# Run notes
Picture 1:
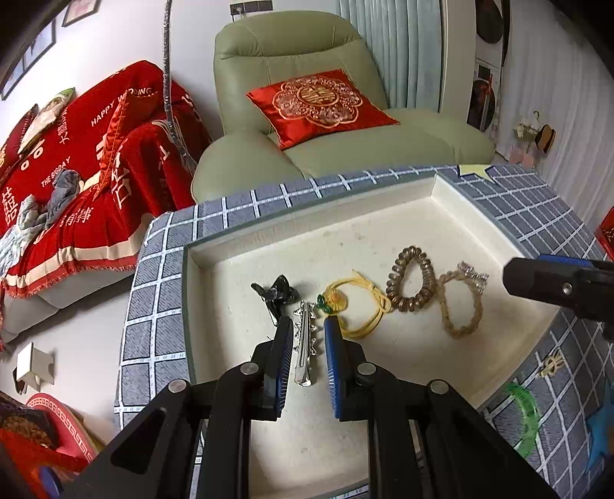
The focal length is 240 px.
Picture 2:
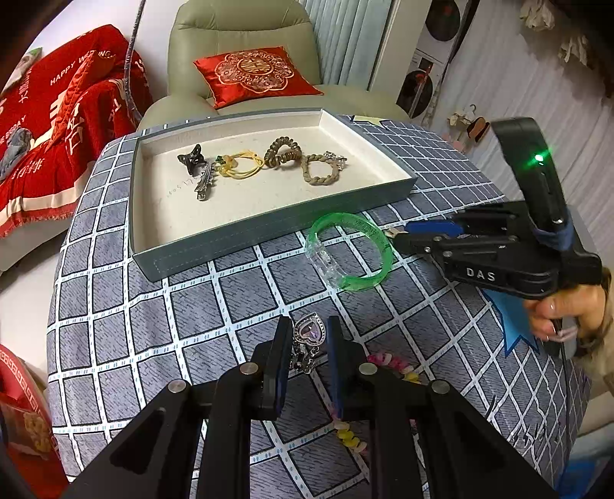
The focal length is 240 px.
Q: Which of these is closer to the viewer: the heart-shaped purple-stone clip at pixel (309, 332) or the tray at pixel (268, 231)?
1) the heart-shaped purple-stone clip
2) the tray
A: 1)
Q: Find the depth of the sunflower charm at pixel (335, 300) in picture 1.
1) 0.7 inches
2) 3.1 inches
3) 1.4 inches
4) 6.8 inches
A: 4)
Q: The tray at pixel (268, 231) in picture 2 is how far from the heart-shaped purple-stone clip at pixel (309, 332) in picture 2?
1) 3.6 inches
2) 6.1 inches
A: 1)
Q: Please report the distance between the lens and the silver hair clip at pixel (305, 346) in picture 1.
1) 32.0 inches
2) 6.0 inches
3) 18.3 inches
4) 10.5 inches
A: 2)
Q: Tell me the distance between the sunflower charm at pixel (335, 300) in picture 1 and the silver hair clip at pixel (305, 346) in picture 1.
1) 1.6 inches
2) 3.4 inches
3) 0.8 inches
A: 1)
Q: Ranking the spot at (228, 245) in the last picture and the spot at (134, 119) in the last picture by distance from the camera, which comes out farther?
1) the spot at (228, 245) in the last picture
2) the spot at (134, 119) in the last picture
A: 2)
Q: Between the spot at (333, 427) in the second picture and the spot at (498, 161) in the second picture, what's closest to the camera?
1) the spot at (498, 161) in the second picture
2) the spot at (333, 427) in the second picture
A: 2)
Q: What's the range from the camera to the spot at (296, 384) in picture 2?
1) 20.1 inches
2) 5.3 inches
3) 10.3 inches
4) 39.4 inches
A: 2)
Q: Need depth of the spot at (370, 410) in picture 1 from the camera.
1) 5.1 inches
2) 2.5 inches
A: 2)
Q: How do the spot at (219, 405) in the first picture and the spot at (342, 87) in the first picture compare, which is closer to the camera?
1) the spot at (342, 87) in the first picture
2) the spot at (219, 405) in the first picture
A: 2)
